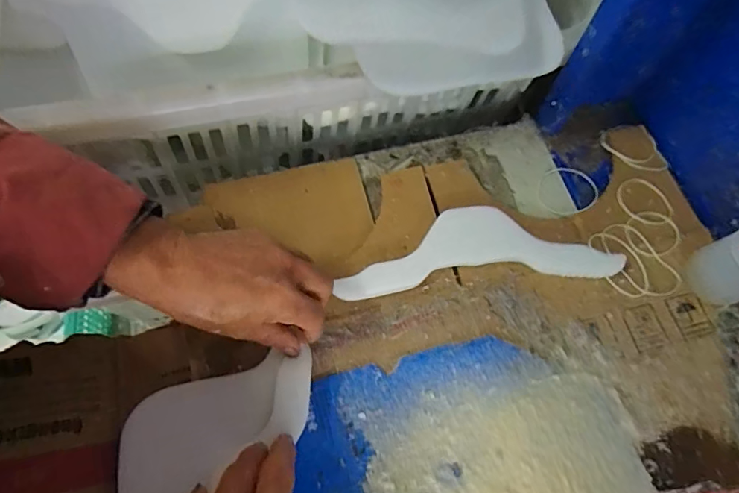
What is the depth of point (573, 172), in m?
0.479
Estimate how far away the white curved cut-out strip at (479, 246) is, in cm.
43.6
